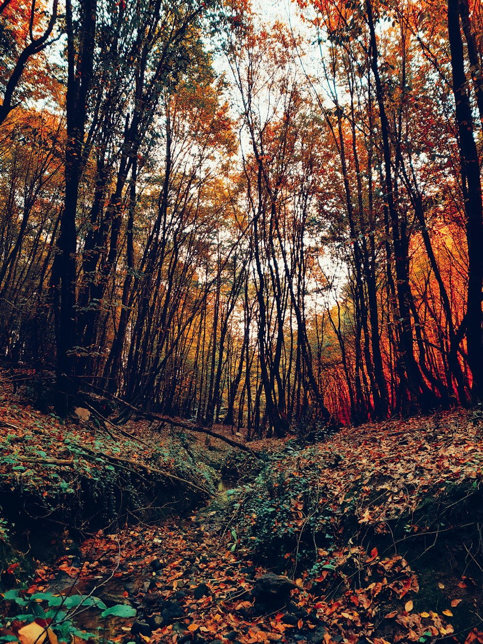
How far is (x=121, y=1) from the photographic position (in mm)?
6031

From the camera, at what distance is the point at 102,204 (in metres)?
7.34

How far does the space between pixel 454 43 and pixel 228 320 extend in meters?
14.7

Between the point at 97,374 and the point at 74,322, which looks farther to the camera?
the point at 97,374

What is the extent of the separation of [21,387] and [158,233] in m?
5.68

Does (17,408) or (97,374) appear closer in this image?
(17,408)

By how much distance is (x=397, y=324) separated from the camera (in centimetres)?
782

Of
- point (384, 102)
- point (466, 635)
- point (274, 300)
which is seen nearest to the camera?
point (466, 635)

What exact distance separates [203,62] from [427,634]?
10.0 meters

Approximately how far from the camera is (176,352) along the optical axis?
15.2 metres

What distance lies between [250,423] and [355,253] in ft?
33.7

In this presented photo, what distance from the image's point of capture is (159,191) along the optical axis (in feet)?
38.7

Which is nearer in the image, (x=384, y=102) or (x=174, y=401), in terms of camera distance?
(x=384, y=102)

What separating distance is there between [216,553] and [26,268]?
14.2 metres

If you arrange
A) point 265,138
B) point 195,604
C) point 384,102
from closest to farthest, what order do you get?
1. point 195,604
2. point 384,102
3. point 265,138

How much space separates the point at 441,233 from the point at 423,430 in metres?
5.93

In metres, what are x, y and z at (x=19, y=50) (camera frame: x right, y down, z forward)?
(-4.13, -5.05, 6.27)

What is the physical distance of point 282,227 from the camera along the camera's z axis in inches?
496

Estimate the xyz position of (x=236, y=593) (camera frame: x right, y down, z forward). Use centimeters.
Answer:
(-4, 260, 323)

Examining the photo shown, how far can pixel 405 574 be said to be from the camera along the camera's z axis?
8.70ft

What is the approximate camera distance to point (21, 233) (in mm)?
9945

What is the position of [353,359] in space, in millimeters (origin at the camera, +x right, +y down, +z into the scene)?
(4887, 1619, 14664)

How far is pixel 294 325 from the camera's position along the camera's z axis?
21.6 m
